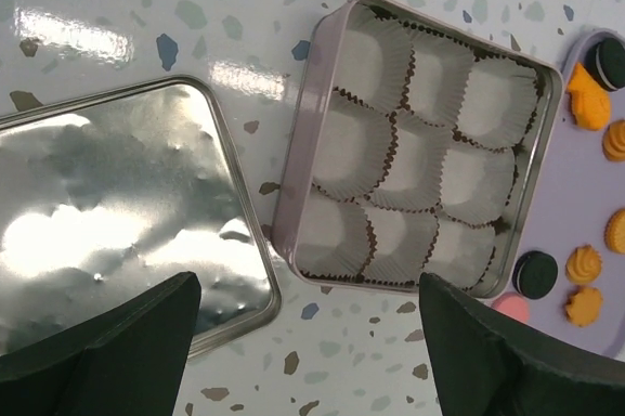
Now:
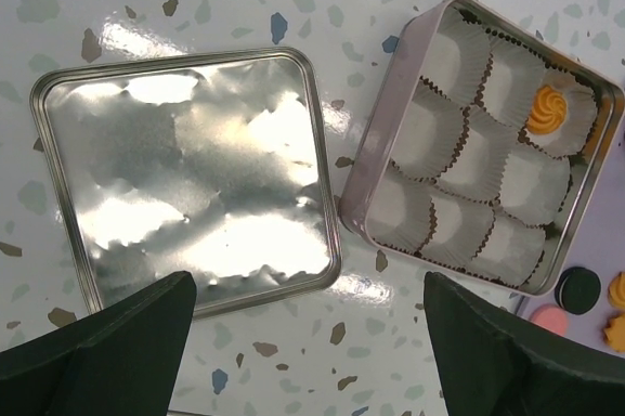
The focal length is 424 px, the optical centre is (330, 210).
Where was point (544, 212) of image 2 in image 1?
[491, 207]
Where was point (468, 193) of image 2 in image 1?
[407, 202]
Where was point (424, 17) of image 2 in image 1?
[333, 18]
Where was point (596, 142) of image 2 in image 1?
[537, 129]
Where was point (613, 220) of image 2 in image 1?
[565, 198]
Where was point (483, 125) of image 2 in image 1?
[415, 126]
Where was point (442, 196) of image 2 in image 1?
[380, 208]
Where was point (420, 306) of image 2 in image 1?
[375, 319]
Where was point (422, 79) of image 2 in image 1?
[338, 90]
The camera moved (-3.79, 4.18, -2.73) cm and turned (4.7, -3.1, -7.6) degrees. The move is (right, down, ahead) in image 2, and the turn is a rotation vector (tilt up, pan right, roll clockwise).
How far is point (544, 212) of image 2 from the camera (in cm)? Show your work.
Same point in image 1: (491, 207)
Lens distortion: small
With the camera's turn undone = (491, 207) rotated by (-4.7, 3.1, 7.6) degrees = (515, 266)
Disparity in y = 266 - 212 = 54 px
Pixels from centre = 266 - 210 = 56 px
Depth = (focal length * move down - pixels from centre * move ahead) / disparity = (424 * 4.18 - 56 * (-2.73)) / 54 = (1772.32 - (-152.88)) / 54 = 1925.2 / 54 = 35.7 cm
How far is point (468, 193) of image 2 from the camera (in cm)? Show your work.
Same point in image 1: (407, 202)
Lens distortion: small
With the camera's turn undone = (407, 202) rotated by (-4.7, 3.1, 7.6) degrees = (429, 249)
Disparity in y = 249 - 193 = 56 px
Pixels from centre = 249 - 210 = 39 px
Depth = (focal length * move down - pixels from centre * move ahead) / disparity = (424 * 4.18 - 39 * (-2.73)) / 56 = (1772.32 - (-106.47)) / 56 = 1878.79 / 56 = 33.5 cm
